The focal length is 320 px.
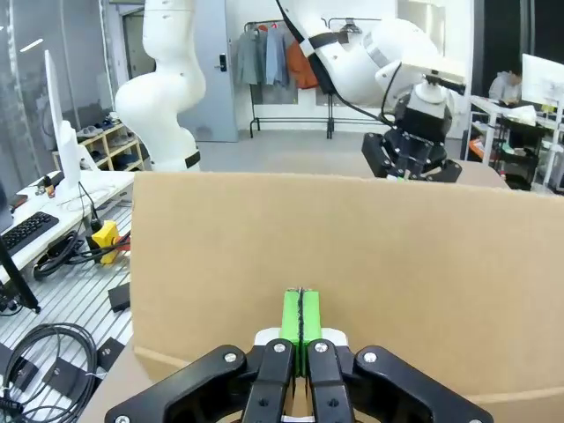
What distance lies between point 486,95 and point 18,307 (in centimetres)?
448.2

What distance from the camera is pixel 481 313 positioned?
5.60 inches

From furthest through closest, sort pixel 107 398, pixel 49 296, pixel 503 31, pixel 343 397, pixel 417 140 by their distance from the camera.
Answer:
pixel 503 31
pixel 49 296
pixel 417 140
pixel 107 398
pixel 343 397

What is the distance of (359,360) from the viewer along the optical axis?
9.5 cm

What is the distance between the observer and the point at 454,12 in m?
2.895

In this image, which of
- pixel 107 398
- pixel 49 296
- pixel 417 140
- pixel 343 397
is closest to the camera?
pixel 343 397

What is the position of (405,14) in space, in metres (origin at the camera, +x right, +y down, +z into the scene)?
(1.488, -2.489, 3.115)

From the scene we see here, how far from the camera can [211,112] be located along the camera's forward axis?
376.2cm

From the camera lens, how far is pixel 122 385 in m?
0.269

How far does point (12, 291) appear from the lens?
1.890ft

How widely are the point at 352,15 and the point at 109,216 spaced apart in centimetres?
369.4

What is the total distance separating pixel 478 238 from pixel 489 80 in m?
4.196

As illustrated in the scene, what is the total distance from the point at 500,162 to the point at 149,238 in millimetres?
2965

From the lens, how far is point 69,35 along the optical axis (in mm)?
2303

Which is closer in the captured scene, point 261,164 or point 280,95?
point 261,164

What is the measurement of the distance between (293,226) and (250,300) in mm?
48

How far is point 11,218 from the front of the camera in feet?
2.478

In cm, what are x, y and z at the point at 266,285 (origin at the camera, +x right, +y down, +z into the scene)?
(-0.9, 3.7, 17.5)

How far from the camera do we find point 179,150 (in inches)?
26.06

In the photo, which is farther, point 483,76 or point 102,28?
point 483,76

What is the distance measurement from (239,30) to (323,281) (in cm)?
419.6

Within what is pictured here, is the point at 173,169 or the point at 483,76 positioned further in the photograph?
the point at 483,76

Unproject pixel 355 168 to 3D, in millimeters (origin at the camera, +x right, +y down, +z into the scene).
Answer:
(166, -117, 714)
